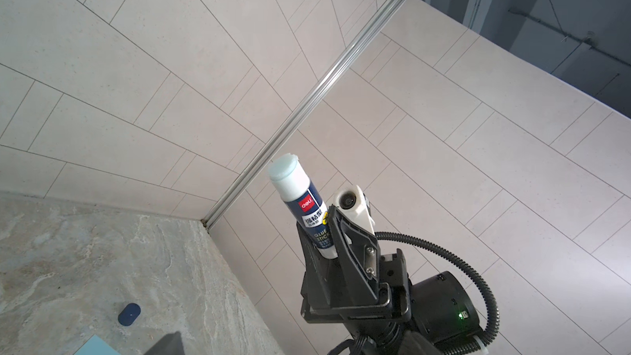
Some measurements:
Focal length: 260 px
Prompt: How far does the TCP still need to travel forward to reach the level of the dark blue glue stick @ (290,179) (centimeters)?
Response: 10.3

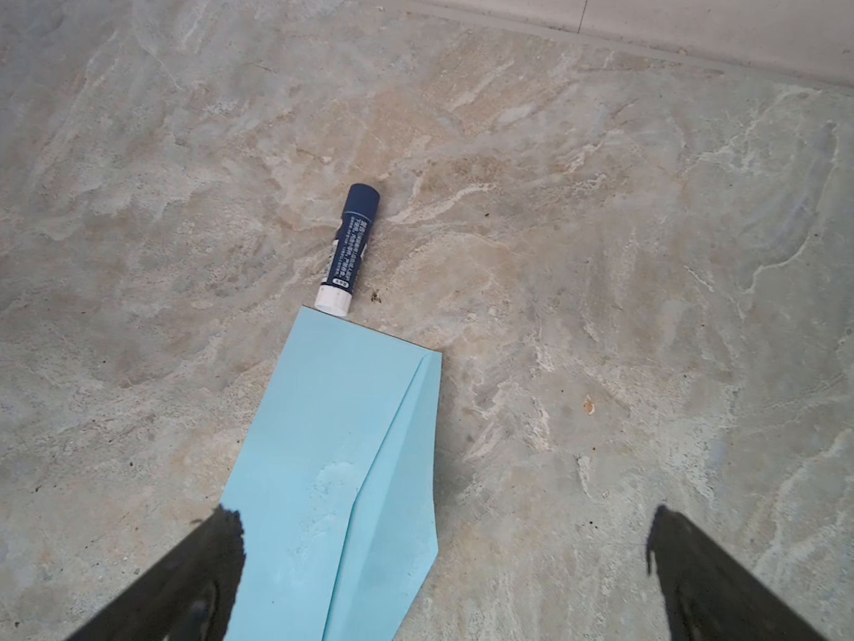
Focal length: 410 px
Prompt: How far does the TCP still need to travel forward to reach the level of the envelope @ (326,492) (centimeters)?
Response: 13.9

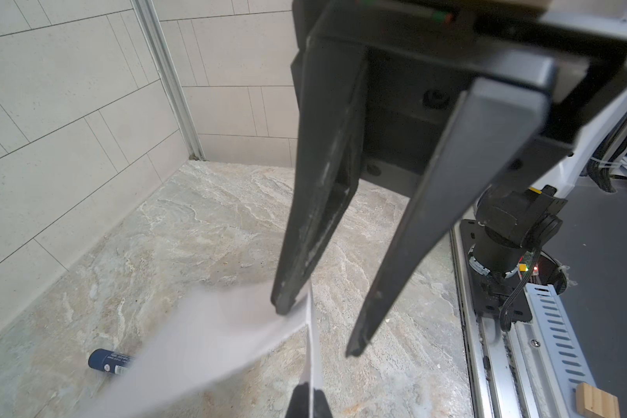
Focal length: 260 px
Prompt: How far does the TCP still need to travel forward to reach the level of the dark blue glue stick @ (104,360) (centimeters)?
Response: 20.1

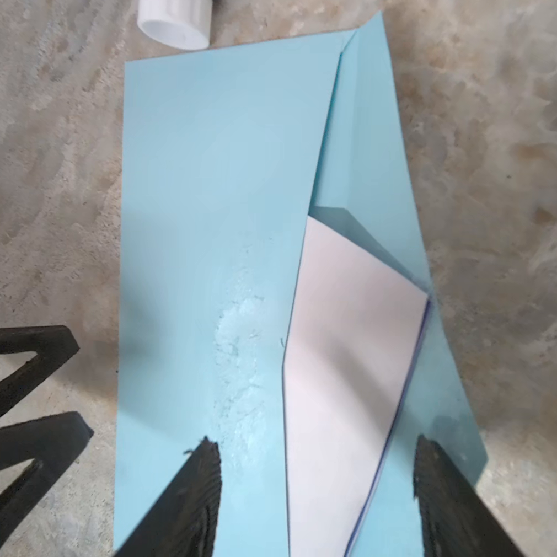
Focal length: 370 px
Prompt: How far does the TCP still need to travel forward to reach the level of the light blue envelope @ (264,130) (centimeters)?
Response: 8.2

